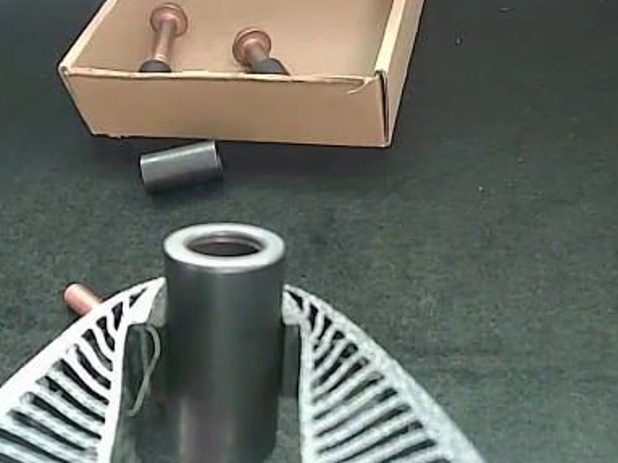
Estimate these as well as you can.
farther from camera (the dark grey metal sleeve at (223, 354) vs pixel (589, 166))	pixel (589, 166)
farther from camera (pixel (428, 284) vs pixel (47, 171))	pixel (47, 171)
pixel (613, 123) depth from viewpoint	31.2 cm
